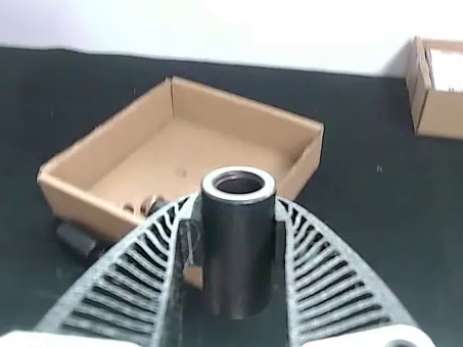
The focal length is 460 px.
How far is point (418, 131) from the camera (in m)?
0.445
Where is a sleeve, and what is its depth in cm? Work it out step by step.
Location: (237, 249)
Opposite edges: (238, 166), (238, 318)
Size in the image = 318 - 166 = 152 px
True size: about 4.1 cm
Distance = focal length * true size / size in the image = 460 * 4.1 / 152 = 12.4 cm
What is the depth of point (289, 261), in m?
0.103
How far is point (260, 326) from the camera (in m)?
0.291
